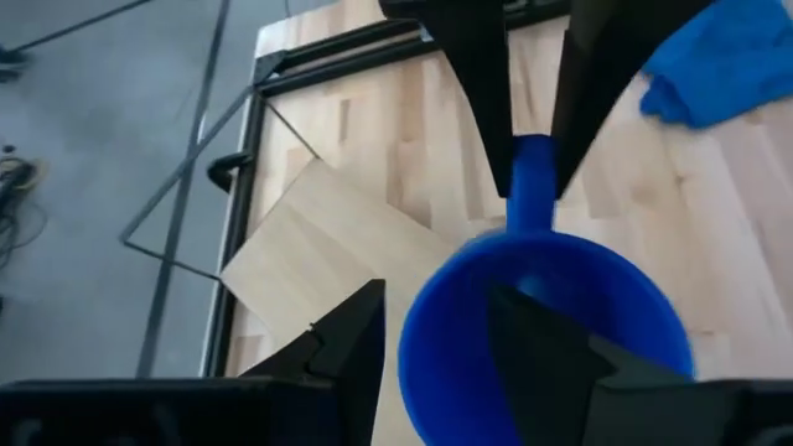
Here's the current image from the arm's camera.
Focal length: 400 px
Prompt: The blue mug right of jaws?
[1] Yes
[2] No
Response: [1]

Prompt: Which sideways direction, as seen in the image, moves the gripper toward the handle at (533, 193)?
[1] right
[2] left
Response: [1]

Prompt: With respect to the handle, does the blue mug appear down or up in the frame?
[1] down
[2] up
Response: [1]

